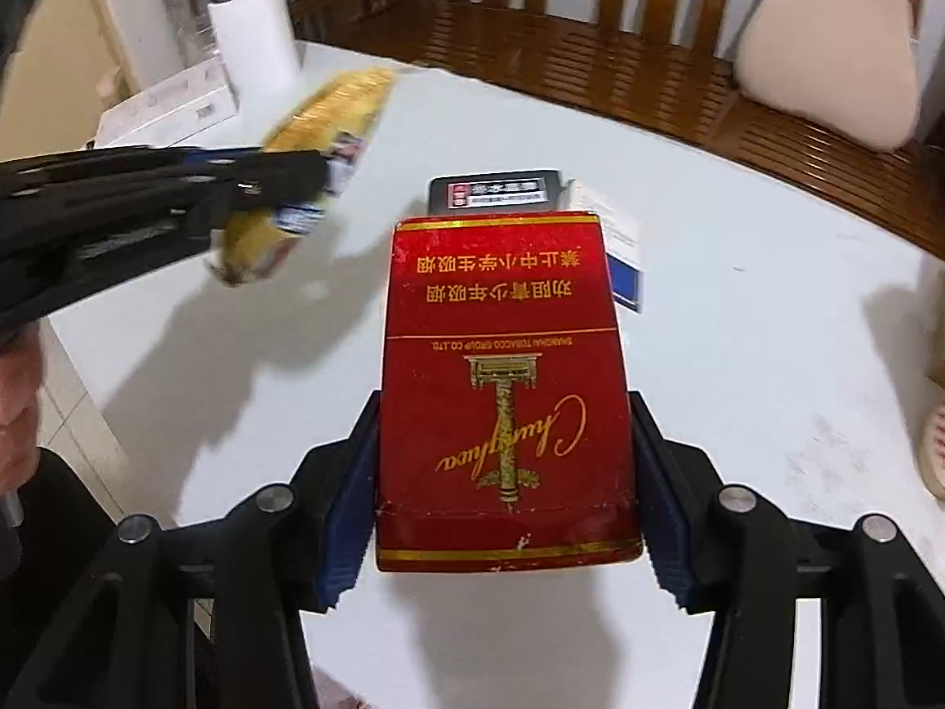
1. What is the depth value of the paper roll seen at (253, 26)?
466mm
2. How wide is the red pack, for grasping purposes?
52mm
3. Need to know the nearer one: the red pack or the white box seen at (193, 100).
The red pack
